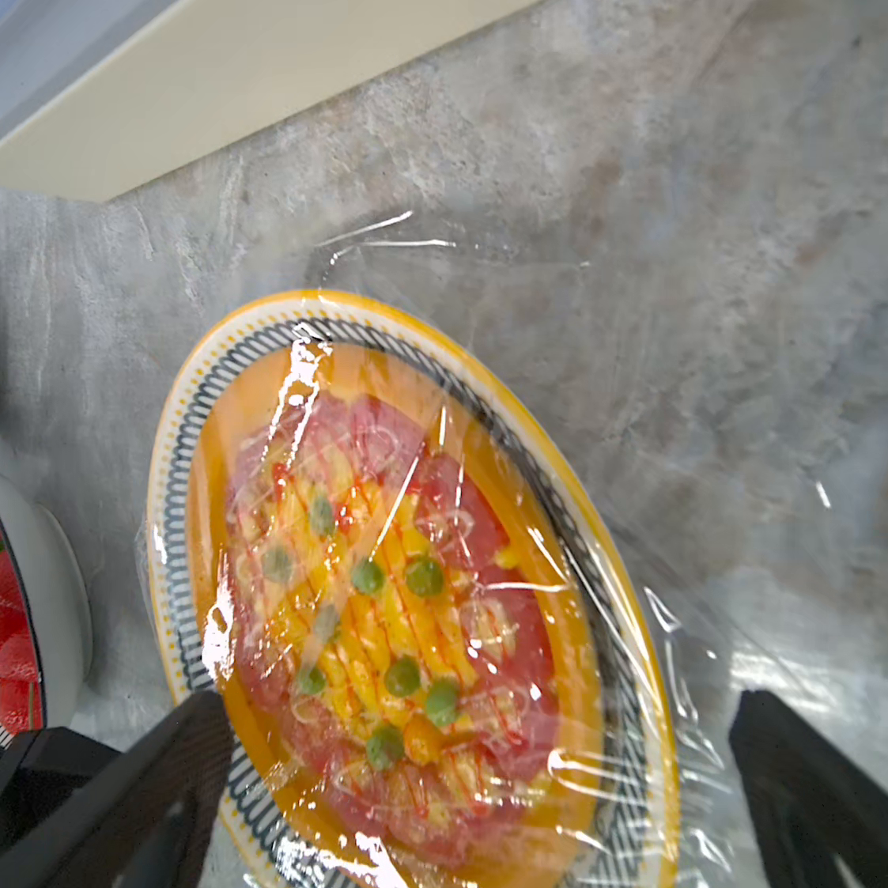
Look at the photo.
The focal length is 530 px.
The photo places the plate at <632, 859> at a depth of 12.2cm.
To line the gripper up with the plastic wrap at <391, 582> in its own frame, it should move 3.1cm left and 2.1cm down.
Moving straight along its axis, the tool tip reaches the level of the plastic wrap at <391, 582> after 5.5cm.
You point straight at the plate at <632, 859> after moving 3.2cm right and 5.2cm down.
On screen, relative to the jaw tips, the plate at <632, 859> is lower.
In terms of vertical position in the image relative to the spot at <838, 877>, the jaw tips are further up.
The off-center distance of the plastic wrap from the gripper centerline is 3.1cm left.
